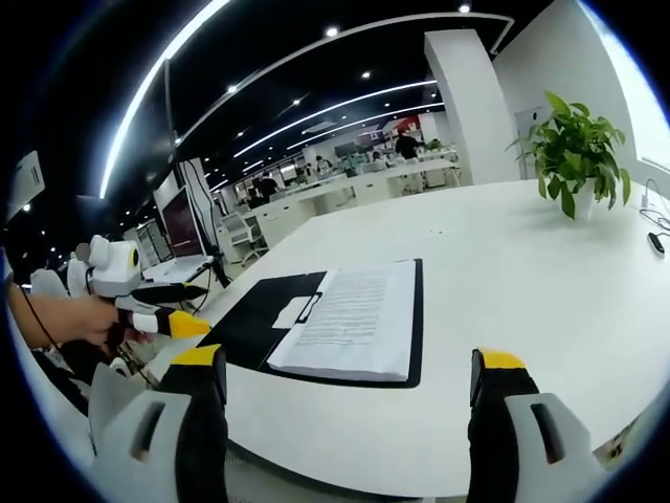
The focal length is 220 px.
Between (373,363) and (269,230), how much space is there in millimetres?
2901

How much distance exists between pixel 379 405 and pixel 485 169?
290.4 centimetres

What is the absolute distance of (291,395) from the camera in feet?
0.838

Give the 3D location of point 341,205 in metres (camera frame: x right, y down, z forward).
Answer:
(-0.040, -0.981, 4.243)

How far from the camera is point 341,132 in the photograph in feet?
18.839

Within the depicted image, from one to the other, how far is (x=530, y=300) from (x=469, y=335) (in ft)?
0.422

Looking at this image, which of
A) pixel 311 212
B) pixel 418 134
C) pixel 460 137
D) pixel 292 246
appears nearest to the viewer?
pixel 292 246

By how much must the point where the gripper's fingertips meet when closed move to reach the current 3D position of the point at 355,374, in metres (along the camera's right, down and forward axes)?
(0.011, 0.090, 0.130)

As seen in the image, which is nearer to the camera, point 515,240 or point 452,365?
point 452,365

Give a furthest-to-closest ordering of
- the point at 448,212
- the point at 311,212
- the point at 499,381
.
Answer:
the point at 311,212, the point at 448,212, the point at 499,381

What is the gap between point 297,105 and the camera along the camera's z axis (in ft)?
12.976

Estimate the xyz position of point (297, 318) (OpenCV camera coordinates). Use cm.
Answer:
(-9.0, 12.1, 41.4)

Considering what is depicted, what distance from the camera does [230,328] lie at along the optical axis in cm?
45.5

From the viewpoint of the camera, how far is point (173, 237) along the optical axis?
26.91 inches

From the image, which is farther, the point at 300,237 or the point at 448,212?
the point at 300,237

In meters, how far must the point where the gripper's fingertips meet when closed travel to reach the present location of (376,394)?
0.150

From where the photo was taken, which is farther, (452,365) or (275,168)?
(275,168)

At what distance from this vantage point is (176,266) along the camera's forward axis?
68.6 centimetres

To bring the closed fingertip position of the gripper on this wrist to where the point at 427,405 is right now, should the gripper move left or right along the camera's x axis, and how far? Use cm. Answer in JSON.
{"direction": "right", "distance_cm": 8.9}

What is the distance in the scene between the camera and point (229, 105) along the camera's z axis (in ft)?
9.525

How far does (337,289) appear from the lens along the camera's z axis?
18.24 inches

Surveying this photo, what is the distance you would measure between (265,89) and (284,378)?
435.8 centimetres

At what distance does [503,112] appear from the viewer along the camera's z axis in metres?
1.759

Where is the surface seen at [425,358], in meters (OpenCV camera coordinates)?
(0.106, 0.133, 0.251)

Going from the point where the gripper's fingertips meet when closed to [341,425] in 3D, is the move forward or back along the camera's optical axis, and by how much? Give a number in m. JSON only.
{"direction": "forward", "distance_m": 0.072}

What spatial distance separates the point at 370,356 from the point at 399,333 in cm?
5.5

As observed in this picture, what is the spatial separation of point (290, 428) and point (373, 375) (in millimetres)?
126
